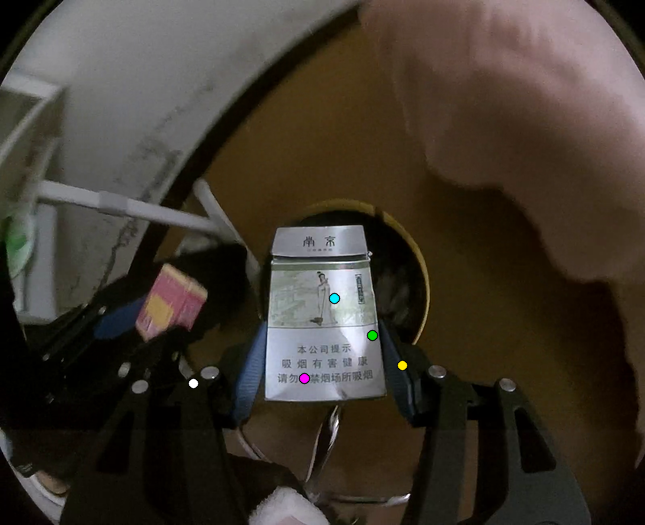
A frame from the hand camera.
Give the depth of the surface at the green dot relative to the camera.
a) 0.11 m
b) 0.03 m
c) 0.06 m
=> a)
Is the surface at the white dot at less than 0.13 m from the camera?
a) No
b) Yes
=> b)
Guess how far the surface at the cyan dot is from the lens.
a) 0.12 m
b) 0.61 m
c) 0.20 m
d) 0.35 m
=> a)
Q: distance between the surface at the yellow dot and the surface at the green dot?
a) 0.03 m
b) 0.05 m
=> a)
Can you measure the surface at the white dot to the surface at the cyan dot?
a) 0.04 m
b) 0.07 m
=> b)
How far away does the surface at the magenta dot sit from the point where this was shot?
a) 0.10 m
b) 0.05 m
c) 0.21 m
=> a)
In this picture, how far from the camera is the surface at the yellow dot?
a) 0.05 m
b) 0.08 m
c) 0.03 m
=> b)
